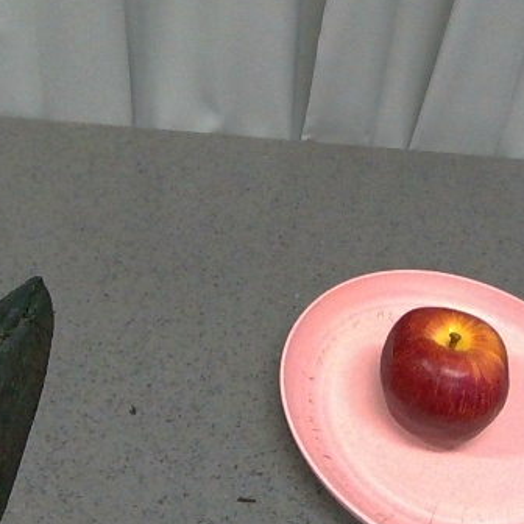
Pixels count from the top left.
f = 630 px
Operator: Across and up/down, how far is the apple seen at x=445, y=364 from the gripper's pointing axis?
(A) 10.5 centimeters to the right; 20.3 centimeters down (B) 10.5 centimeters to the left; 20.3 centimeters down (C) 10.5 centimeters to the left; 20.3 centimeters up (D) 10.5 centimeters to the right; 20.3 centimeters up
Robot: (A) 10.5 centimeters to the right; 20.3 centimeters down
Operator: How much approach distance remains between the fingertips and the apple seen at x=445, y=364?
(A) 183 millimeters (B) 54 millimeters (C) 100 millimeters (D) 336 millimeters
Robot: (A) 183 millimeters
